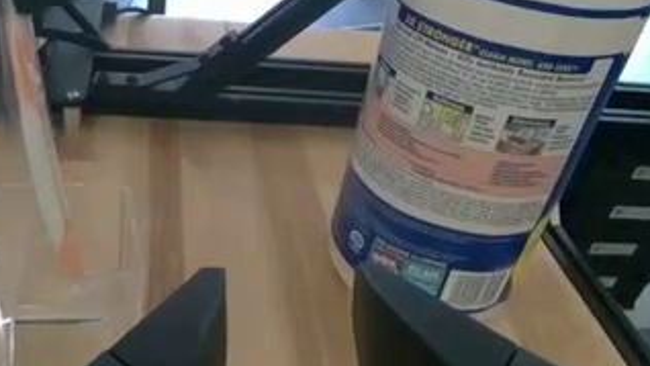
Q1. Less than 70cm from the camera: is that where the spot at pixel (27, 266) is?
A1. yep

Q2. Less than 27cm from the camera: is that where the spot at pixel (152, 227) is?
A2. nope

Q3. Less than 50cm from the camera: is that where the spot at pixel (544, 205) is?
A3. yep

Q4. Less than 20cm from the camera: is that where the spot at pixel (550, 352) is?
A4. nope

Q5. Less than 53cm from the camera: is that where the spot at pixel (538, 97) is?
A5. yep

